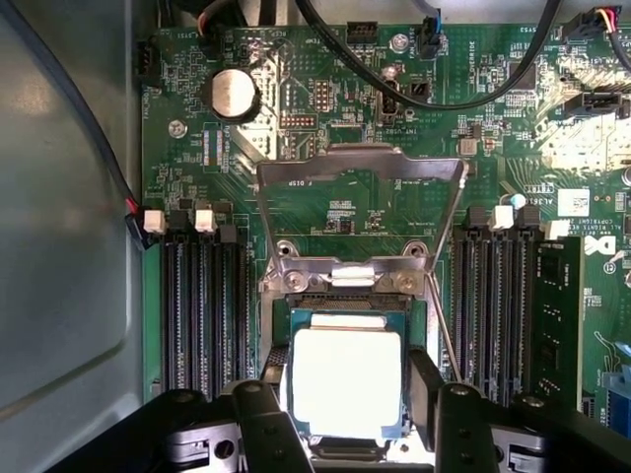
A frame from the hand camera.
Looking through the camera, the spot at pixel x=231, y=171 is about 168 millimeters away.
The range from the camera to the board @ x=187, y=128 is 168 millimeters.
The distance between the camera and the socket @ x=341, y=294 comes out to 162 millimeters.
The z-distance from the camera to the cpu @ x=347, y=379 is 139 millimeters.
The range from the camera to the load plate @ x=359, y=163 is 107 millimeters.
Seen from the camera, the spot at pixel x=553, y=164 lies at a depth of 163 millimeters.
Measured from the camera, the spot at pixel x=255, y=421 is 84 millimeters away.
